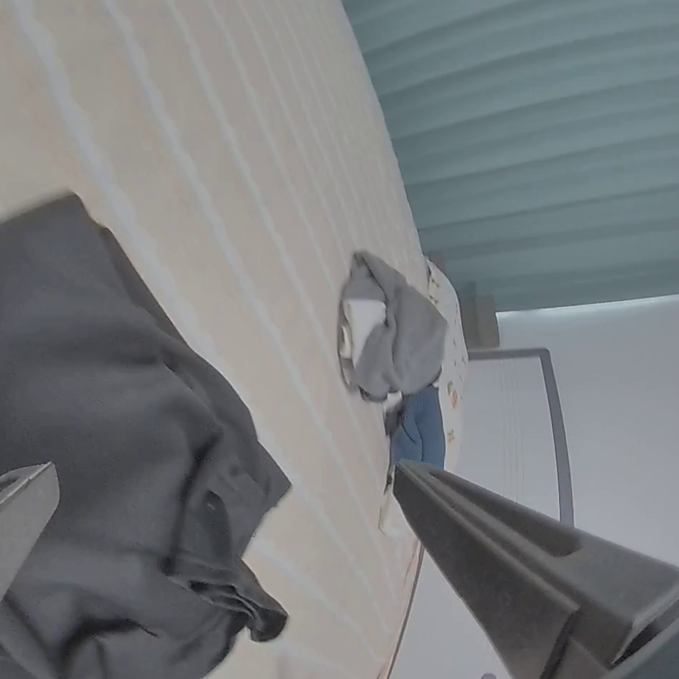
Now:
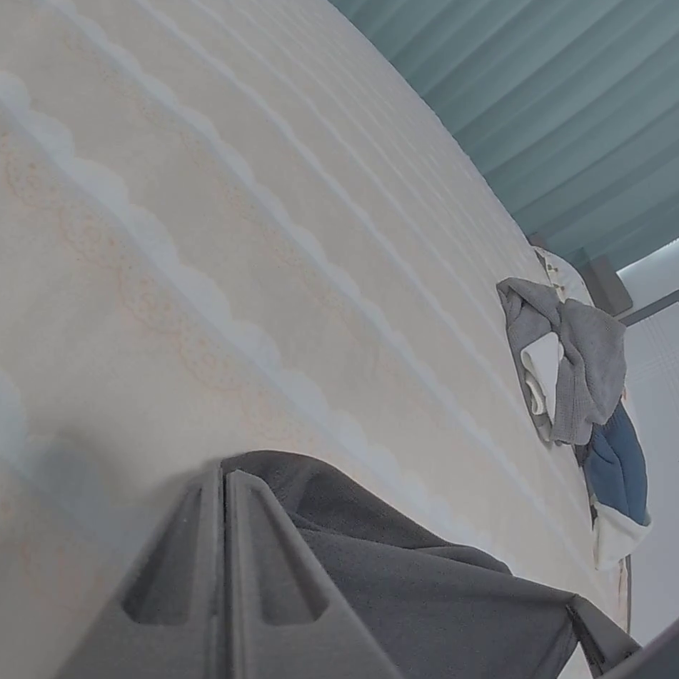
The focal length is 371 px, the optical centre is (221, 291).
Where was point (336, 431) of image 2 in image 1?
[134, 237]
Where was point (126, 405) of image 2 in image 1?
[8, 153]
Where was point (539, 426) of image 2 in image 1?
[343, 367]
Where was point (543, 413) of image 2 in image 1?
[349, 358]
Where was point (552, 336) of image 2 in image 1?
[380, 304]
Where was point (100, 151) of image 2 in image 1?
[48, 20]
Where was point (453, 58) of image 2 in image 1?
[423, 72]
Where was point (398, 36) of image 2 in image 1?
[383, 33]
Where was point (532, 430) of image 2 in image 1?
[335, 367]
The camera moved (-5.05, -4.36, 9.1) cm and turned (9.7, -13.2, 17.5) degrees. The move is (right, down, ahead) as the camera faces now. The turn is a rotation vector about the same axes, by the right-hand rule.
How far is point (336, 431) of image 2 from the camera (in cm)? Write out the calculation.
Same point in image 1: (134, 237)
Lens distortion: too large to triangulate
Depth ≈ 14.5 cm
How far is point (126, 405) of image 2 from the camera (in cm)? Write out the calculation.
Same point in image 1: (8, 153)
Lens distortion: too large to triangulate
Depth ≈ 10.3 cm
